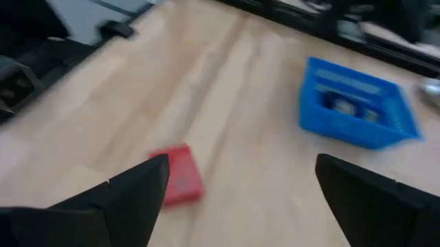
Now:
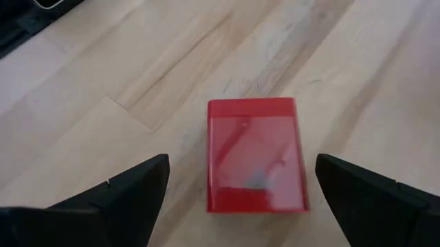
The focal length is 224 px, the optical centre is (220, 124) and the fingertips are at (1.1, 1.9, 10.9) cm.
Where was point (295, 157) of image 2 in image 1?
[194, 172]
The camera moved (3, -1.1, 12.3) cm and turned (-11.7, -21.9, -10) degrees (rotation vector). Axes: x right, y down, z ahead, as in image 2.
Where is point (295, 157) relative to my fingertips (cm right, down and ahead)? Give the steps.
Match in image 1: (194, 172)
Lens distortion: small
With the camera's turn undone = (194, 172) rotated by (11.7, 21.9, 10) degrees = (277, 128)
Shift in y = 128 - 157 = -29 px
Pixels from centre = 128 - 124 = 4 px
Depth = (focal length × move down - pixels from centre × move ahead) / shift = (224 × (-1.1) - 4 × 12.3) / (-29) = (-246.4 - 49.2) / (-29) = -295.6 / (-29) = 10.2 cm
Right of the camera = (x - centre x) × depth / focal length = (295 - 220) × 10.2 / 224 = 3.4 cm
Down from the camera = (y - centre y) × depth / focal length = (157 - 124) × 10.2 / 224 = 1.5 cm
From the fingertips = (right, down, depth) - fingertips = (3.4, 1.5, 10.2) - (1.1, 1.9, 10.9) = (2.3, -0.4, -0.7) cm
Would the fingertips close on that exact spot? maybe
